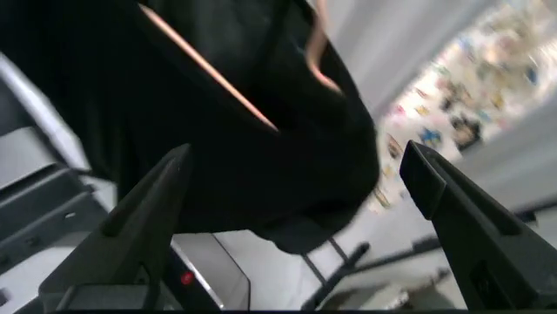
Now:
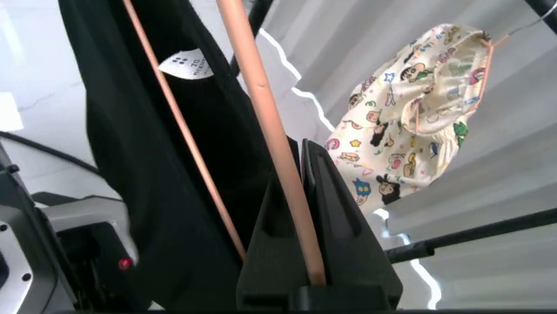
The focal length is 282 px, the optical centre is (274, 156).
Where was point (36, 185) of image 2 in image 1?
hidden
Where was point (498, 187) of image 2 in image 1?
out of view
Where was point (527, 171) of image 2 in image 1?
out of view
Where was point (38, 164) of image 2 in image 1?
hidden
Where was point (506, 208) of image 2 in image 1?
out of view
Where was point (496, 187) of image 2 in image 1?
out of view
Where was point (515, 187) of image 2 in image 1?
out of view
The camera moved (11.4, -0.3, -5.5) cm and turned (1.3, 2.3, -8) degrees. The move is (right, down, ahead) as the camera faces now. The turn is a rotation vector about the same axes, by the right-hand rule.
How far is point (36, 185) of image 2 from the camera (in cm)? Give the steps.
In image 1: hidden, so can't triangulate
Depth by eye ≈ 98.2 cm
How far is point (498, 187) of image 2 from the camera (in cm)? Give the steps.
In image 1: out of view, so can't triangulate
Depth by eye ≈ 107.5 cm
